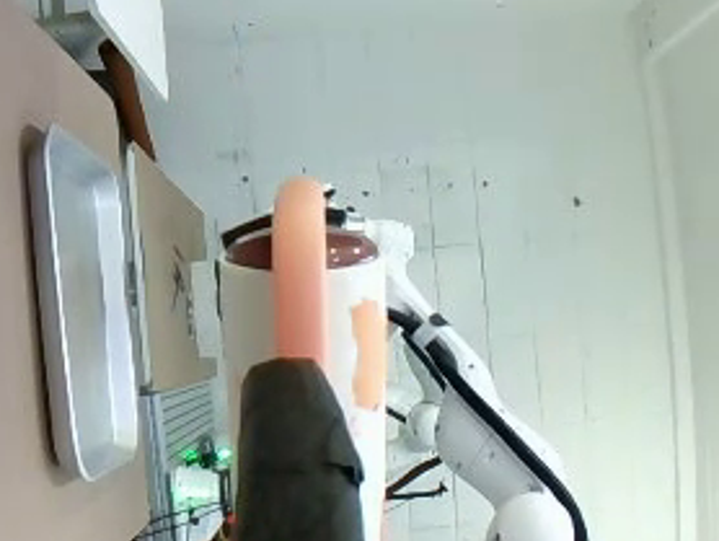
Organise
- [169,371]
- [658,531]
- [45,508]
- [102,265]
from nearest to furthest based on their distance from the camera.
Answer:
[45,508], [102,265], [169,371], [658,531]

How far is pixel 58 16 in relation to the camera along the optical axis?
1508 mm

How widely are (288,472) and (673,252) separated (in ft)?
13.568

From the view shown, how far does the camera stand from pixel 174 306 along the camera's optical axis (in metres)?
2.610

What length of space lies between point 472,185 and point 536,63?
641 mm

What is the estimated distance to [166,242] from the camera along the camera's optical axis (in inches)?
102.38

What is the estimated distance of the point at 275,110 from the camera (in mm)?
4117

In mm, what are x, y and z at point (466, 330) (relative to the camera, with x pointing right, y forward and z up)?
(462, 4006, -249)

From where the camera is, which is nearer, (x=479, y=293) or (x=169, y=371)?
(x=169, y=371)

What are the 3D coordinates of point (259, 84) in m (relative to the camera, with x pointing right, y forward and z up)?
(-0.430, 4.130, 0.835)

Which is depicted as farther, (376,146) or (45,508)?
(376,146)

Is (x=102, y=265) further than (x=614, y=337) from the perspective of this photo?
No

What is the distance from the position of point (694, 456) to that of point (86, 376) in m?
3.471

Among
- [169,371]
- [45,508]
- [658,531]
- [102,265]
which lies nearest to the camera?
[45,508]

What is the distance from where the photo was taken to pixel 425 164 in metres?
4.080

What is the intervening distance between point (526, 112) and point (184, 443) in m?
2.287

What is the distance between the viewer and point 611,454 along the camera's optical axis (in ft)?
12.953

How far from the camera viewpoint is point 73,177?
1.029 meters

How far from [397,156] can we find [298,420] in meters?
3.985

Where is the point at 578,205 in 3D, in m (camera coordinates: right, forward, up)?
(0.960, 4.052, 0.290)

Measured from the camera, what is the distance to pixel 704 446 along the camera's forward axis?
12.470ft

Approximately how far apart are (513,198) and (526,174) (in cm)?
12.0

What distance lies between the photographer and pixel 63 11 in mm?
1510
